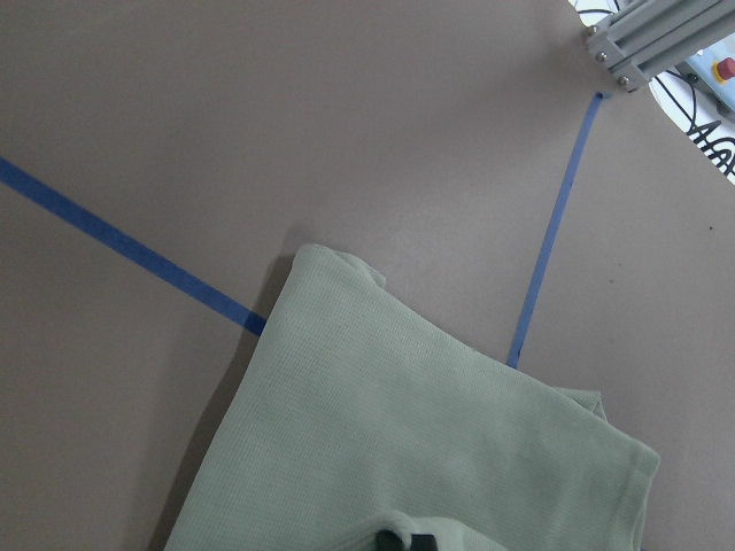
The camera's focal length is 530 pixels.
Guess how far the surface at (162, 293) is from the lens. Measure in inches. Answer in a sentence.

Along the camera's viewing axis, the surface at (162, 293) is 10.7 inches out.

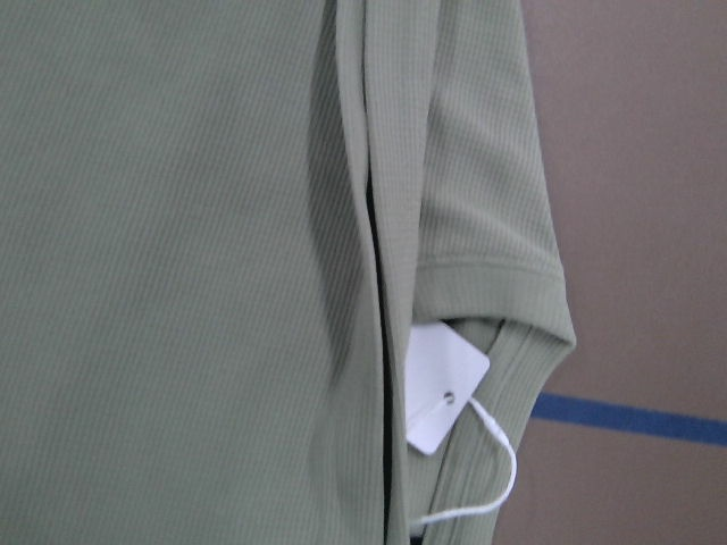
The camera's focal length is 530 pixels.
Guess how far the surface at (489, 418) is from the lens. Measure in inches. Answer in a sentence.

Along the camera's viewing axis, the surface at (489, 418) is 7.2 inches out.

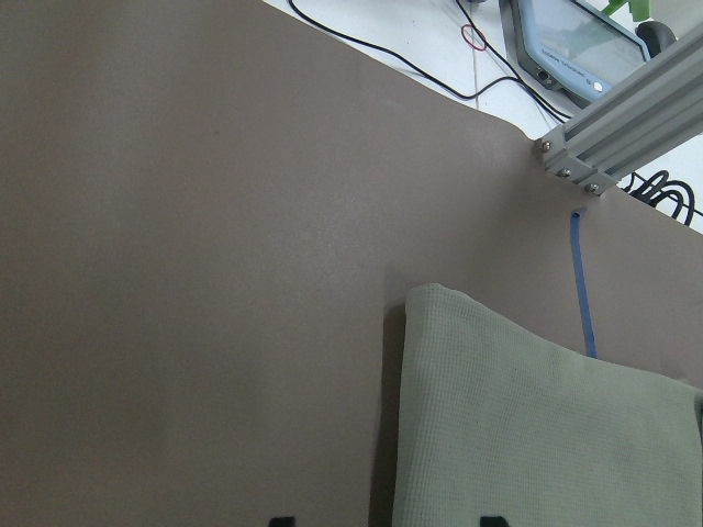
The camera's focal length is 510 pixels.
Guess how far the surface at (546, 439) is from the lens. Measure in inches. Answer in a sentence.

Along the camera's viewing axis, the surface at (546, 439) is 11.8 inches out.

